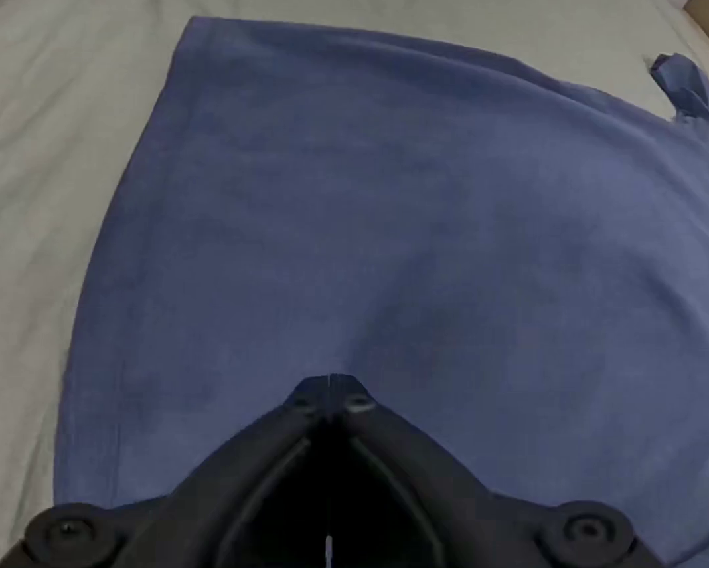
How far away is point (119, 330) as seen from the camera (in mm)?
128

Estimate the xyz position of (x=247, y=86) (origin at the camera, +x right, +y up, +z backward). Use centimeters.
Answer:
(-5.6, 10.3, -17.4)

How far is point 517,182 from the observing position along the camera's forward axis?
0.182 metres

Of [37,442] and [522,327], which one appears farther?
[522,327]

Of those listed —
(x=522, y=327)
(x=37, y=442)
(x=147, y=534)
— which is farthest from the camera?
(x=522, y=327)

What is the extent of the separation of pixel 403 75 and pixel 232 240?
0.435ft

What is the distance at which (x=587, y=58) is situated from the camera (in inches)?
10.26

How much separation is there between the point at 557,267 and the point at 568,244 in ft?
0.053

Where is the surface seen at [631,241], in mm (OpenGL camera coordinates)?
(165, 18, -186)

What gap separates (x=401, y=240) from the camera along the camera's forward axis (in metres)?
0.166

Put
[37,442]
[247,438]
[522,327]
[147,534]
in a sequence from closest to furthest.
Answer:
1. [147,534]
2. [247,438]
3. [37,442]
4. [522,327]

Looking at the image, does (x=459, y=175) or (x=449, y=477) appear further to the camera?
(x=459, y=175)

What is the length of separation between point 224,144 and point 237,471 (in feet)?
0.474

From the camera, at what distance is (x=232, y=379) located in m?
0.134

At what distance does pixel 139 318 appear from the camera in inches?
5.17

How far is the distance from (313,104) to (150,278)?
117mm

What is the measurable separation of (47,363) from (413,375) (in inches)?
5.78

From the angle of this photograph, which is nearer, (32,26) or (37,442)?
(37,442)

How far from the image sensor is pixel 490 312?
16.3 centimetres

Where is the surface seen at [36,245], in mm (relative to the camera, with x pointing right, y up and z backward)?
(-140, 11, -127)

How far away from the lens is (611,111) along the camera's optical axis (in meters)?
0.215

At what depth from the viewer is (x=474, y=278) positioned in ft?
0.547
